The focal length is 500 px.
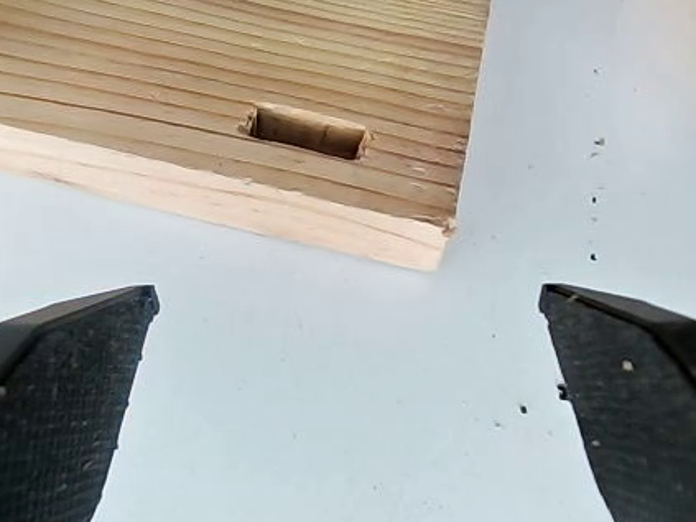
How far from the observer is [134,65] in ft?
0.556

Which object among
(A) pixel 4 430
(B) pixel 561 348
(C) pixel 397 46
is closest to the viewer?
(A) pixel 4 430

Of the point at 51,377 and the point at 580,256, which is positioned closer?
the point at 51,377

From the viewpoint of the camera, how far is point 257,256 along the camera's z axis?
166mm

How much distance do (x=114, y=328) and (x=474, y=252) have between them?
12.5cm

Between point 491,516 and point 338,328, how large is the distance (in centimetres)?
6.7

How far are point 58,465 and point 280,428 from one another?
3.27 inches

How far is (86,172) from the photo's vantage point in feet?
0.530

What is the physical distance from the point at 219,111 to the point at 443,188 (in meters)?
0.077

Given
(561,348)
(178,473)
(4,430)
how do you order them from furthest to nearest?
(178,473), (561,348), (4,430)

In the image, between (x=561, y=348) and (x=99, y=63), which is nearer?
(x=561, y=348)

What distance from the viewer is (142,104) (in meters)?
0.161

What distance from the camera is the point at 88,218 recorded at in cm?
16.7

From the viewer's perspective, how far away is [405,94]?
0.573 ft

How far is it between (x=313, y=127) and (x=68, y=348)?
11.8 cm

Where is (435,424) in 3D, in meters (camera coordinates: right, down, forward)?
(0.025, 0.048, 0.147)

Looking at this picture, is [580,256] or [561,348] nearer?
[561,348]

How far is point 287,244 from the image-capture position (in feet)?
0.553

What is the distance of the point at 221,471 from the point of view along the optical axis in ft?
0.447

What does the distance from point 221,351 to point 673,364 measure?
12.0cm

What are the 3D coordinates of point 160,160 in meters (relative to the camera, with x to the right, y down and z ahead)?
(-0.058, -0.031, 0.151)

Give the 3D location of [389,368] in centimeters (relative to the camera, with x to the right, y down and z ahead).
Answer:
(1.3, 3.3, 15.4)

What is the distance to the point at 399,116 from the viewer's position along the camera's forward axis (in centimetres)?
17.0
